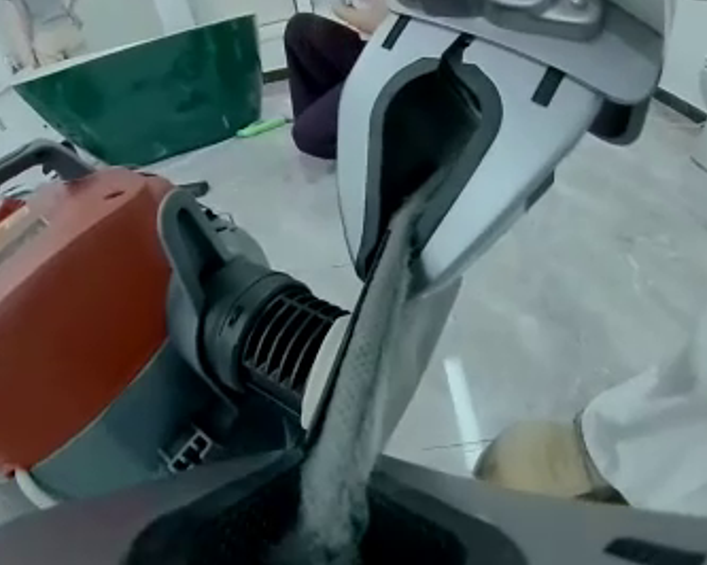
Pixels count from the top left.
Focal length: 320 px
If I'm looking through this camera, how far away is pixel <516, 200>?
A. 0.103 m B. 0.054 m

A

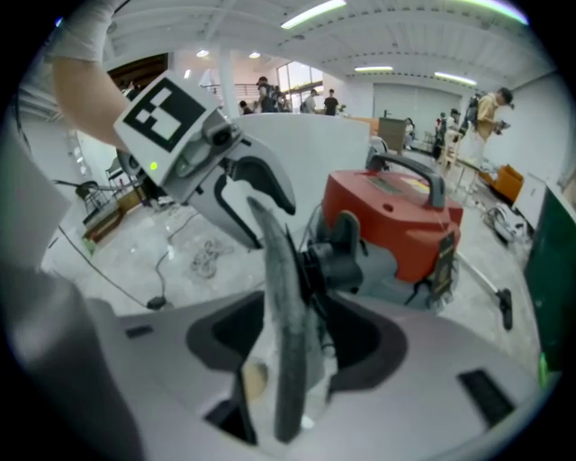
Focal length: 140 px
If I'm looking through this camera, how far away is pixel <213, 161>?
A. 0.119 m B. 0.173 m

A

